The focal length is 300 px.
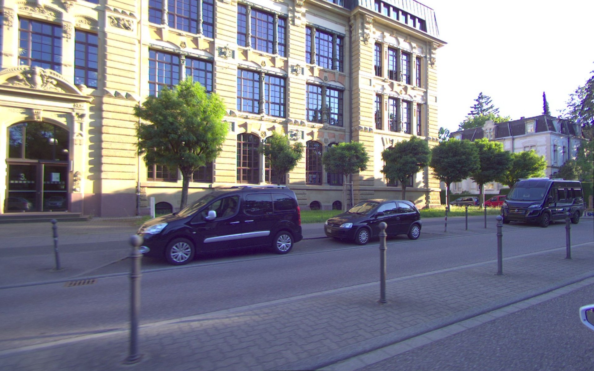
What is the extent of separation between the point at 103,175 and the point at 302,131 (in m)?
13.8

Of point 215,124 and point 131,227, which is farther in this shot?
point 215,124

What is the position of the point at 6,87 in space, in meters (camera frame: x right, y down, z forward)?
(-14.19, -4.71, 14.79)

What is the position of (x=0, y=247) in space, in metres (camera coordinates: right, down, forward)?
(-7.73, 1.49, 7.87)

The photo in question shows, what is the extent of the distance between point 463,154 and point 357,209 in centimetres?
1553

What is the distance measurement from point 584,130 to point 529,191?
43.2 meters

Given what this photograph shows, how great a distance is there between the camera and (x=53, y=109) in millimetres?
15948

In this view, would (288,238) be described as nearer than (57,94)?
Yes

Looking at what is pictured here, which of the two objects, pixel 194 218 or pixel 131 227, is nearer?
pixel 194 218

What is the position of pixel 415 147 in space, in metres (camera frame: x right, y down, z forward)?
(8.07, -2.72, 21.15)

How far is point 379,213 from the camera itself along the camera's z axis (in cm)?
1057

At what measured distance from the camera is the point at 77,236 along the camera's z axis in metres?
9.87

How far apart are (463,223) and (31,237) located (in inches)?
657

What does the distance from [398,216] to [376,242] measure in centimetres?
144

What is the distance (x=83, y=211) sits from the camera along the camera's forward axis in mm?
16316

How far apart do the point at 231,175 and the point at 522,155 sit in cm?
2590

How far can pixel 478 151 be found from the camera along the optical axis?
1015 inches

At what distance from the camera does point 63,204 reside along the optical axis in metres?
16.5

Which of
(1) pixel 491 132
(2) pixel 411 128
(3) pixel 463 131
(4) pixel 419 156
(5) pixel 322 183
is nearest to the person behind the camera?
(4) pixel 419 156

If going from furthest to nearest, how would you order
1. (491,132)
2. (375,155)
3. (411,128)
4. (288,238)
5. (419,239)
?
1. (491,132)
2. (411,128)
3. (375,155)
4. (419,239)
5. (288,238)

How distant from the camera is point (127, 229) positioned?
11.7 meters

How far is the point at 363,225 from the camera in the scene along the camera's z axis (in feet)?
33.7

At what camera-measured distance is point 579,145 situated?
4413 cm
